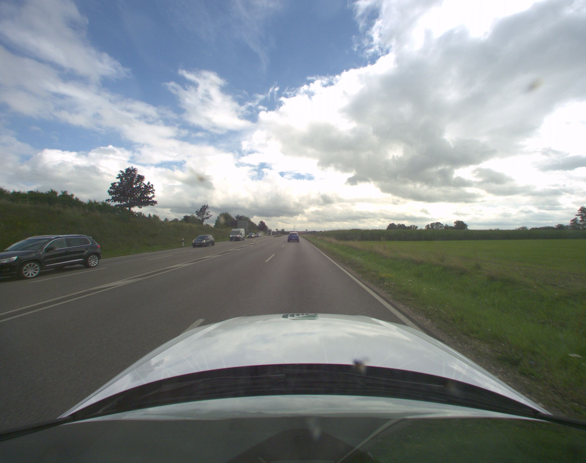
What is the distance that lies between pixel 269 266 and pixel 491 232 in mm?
61709

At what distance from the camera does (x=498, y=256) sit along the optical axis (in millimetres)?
12191

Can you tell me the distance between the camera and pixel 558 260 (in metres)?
11.0

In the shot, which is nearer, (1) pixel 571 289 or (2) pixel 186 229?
(1) pixel 571 289

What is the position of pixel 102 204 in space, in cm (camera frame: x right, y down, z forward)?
(-2700, -357, 3047)

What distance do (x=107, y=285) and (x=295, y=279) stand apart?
231 inches

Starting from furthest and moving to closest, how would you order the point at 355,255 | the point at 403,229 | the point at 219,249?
the point at 403,229, the point at 219,249, the point at 355,255

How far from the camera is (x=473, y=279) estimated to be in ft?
22.5

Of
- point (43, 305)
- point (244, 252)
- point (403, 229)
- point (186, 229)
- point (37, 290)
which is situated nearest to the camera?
point (43, 305)

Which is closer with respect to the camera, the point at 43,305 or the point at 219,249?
the point at 43,305

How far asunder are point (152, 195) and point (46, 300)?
97.2ft

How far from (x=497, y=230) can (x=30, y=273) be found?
261 feet

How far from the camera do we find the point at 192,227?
43709mm

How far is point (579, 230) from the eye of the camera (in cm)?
5897

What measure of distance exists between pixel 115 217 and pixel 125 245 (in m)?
7.93

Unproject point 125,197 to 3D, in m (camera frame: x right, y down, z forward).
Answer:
(-20.42, -3.80, 26.12)

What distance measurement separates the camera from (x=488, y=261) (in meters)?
10.6

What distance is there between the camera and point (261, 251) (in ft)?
60.9

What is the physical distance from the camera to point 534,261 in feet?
34.5

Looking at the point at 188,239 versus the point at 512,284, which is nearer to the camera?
the point at 512,284

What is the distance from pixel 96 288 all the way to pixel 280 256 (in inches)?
359

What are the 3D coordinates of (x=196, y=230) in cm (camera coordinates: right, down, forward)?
(-2102, -5, 4571)

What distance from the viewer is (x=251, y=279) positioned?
730 centimetres
